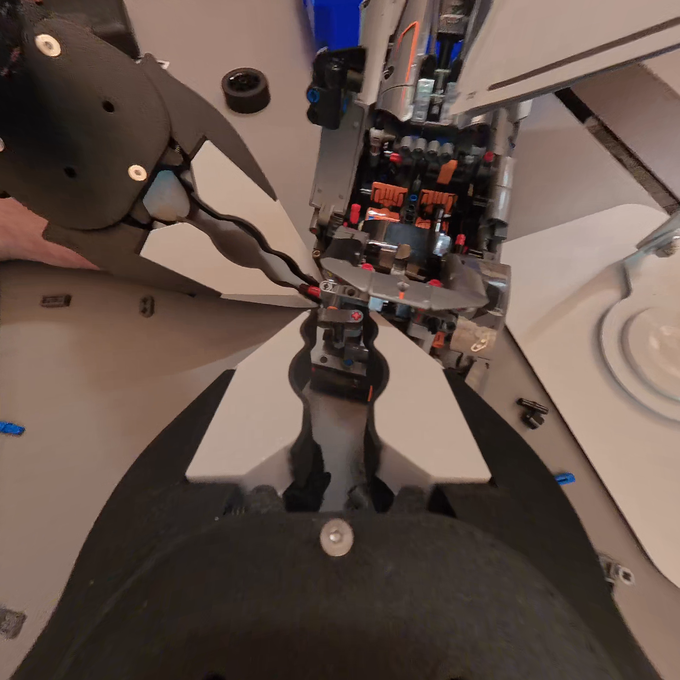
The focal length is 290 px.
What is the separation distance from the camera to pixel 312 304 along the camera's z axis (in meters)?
0.192

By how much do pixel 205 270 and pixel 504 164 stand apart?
191 mm

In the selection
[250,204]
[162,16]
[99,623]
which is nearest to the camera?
[99,623]

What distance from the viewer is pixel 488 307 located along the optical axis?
147 millimetres

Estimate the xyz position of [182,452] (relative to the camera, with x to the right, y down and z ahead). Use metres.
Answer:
(-0.037, 0.027, 0.067)

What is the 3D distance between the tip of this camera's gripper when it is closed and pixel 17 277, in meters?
0.243

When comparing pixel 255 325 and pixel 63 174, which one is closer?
pixel 63 174

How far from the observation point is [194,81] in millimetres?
283

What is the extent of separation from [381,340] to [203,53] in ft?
1.275

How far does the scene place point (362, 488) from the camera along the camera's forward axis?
0.152m

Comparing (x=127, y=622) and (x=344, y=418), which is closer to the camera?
(x=127, y=622)

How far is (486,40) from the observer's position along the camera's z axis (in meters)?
0.094

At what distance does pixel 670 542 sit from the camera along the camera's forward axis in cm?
15.1

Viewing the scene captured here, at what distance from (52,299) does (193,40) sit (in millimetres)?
316

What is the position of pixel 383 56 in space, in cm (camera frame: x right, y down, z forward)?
(2.7, -17.7, 17.8)

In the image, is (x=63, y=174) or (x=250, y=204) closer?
(x=63, y=174)

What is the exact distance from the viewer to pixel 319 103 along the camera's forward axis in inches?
5.01

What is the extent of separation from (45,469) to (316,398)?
0.528 feet

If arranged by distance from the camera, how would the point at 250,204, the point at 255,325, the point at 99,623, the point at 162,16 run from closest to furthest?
1. the point at 99,623
2. the point at 250,204
3. the point at 255,325
4. the point at 162,16

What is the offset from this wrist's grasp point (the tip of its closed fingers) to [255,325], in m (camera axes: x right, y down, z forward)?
(-0.058, 0.005, 0.044)

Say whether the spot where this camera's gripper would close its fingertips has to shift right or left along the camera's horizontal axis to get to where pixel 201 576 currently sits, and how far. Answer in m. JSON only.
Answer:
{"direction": "left", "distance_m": 0.022}

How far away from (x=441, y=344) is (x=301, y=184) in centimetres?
17.9

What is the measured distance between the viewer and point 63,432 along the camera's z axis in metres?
0.172

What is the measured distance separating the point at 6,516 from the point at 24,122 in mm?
196

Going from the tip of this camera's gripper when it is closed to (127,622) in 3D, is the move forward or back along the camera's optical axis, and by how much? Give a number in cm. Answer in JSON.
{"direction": "back", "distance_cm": 11.2}

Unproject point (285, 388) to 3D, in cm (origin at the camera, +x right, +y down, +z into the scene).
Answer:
(-1.7, 1.5, 8.6)

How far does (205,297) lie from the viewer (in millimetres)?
204
